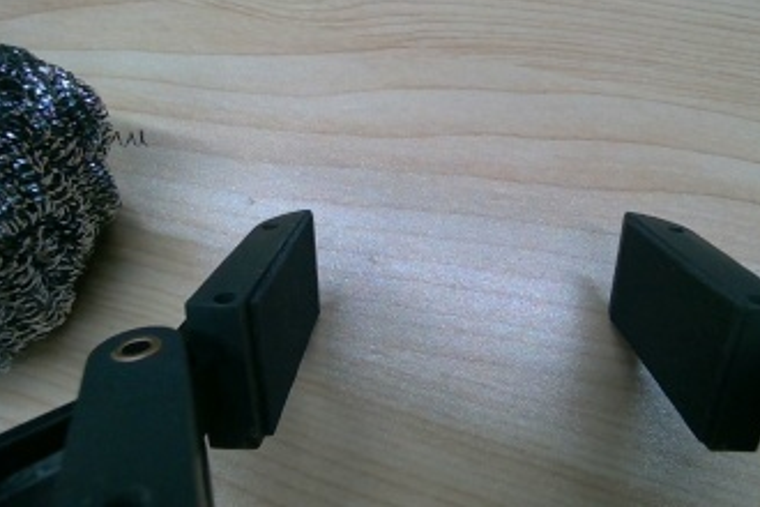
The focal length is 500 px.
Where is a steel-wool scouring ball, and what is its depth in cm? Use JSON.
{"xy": [28, 192], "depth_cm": 7.9}
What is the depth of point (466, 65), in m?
0.142
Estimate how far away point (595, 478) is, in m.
0.092
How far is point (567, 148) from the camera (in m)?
0.128
